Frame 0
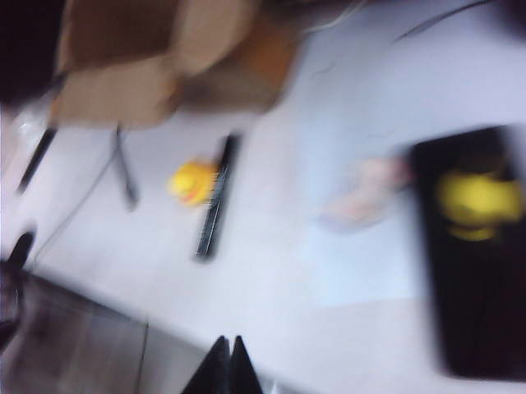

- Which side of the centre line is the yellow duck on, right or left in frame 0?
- right
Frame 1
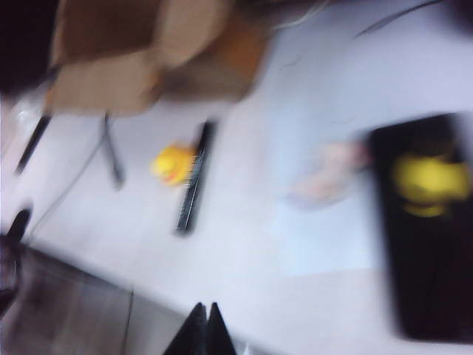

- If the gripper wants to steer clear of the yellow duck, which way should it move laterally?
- left
